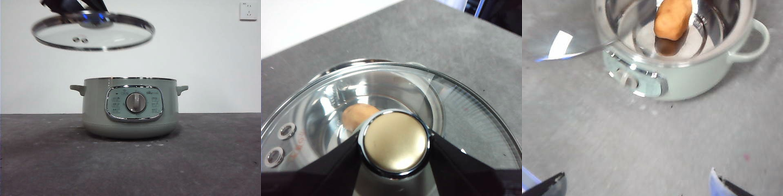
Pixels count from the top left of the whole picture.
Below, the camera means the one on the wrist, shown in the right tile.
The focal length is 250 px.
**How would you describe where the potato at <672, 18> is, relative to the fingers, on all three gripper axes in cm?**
right: 4.8 centimeters, up: 9.6 centimeters, forward: 33.8 centimeters

